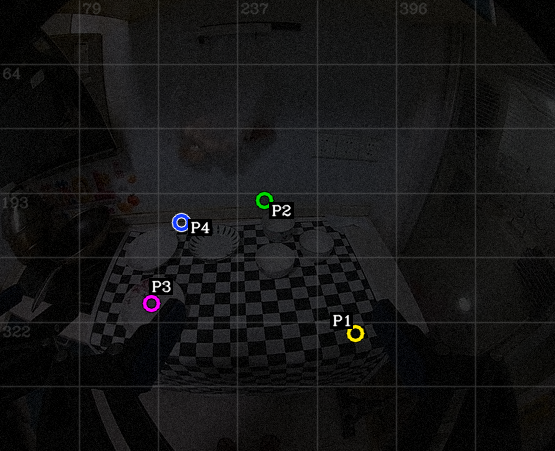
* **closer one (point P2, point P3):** Point P3
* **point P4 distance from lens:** 84.8 cm
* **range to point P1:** 49.7 cm
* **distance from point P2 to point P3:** 53.9 cm
